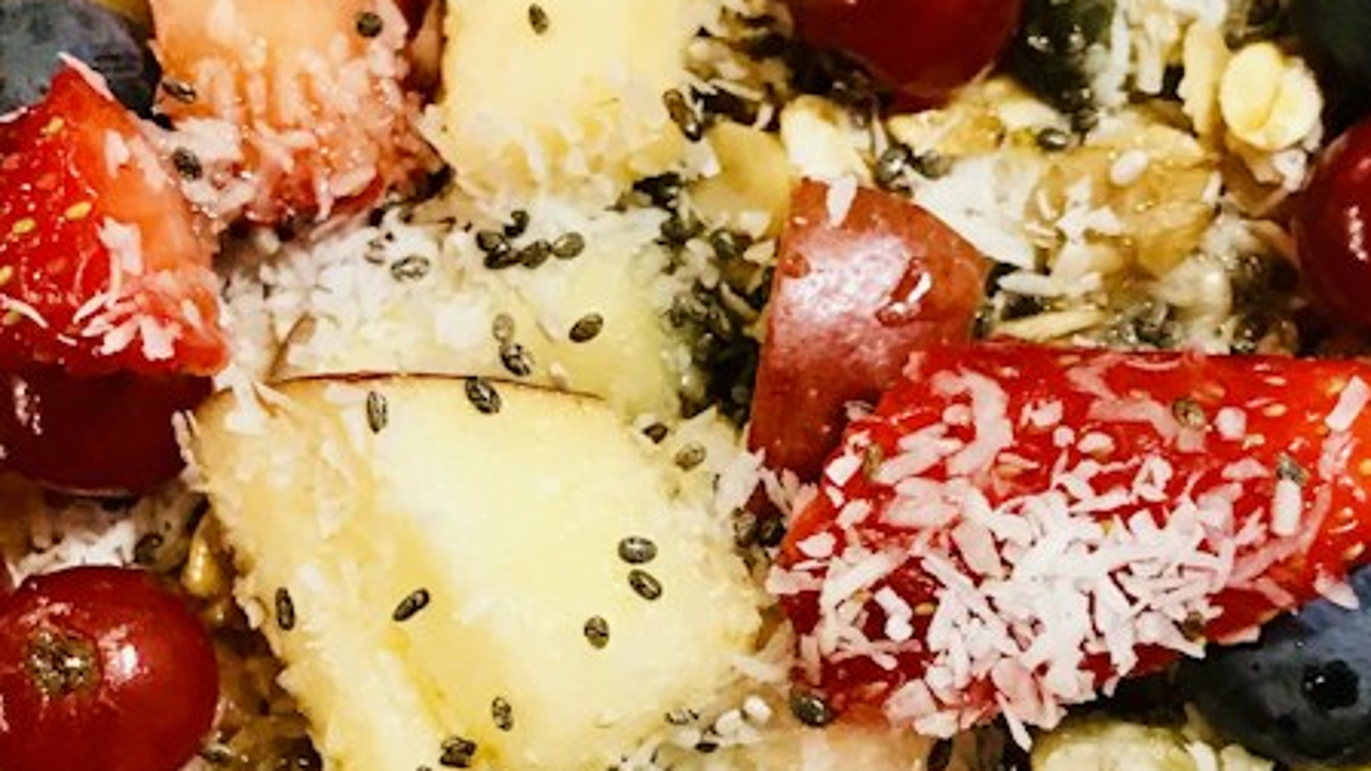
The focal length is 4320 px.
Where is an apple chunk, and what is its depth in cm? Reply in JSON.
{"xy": [475, 585], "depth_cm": 22.7}
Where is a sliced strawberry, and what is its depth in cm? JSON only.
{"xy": [1090, 521], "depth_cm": 22.5}
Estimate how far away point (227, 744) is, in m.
0.241
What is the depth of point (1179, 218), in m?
0.241
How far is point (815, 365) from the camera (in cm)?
23.2
